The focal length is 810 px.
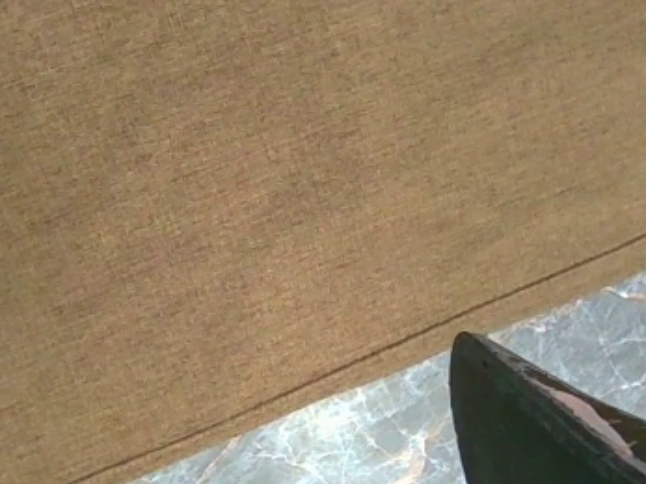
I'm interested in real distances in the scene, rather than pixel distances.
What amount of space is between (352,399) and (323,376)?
0.018m

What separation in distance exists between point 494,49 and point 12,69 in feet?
0.627

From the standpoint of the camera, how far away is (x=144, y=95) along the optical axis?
0.942ft

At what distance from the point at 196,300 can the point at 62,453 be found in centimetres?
7.8

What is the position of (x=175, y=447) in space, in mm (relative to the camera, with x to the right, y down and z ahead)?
(-59, 82, 314)

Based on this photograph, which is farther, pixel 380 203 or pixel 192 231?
pixel 380 203

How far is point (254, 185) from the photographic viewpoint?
309mm

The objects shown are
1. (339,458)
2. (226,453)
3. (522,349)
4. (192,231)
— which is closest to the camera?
(192,231)

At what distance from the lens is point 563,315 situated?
1.241 ft

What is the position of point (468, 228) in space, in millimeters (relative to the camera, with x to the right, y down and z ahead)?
(59, -6, 348)

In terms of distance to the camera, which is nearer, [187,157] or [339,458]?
[187,157]

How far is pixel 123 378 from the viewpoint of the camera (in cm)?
30.2

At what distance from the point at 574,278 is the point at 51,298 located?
22.7 cm

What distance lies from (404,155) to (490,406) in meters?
0.213

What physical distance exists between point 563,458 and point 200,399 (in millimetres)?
230

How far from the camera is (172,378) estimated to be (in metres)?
0.309

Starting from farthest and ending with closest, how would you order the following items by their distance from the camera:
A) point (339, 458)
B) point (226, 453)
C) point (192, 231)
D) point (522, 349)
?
point (522, 349) → point (339, 458) → point (226, 453) → point (192, 231)

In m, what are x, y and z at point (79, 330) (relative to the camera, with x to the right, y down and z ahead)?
(-0.091, 0.033, 0.292)

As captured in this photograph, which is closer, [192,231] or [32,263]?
[32,263]

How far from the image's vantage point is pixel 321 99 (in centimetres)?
31.4

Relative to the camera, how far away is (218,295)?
311mm

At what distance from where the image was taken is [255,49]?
30.1 cm

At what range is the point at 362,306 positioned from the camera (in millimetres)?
336
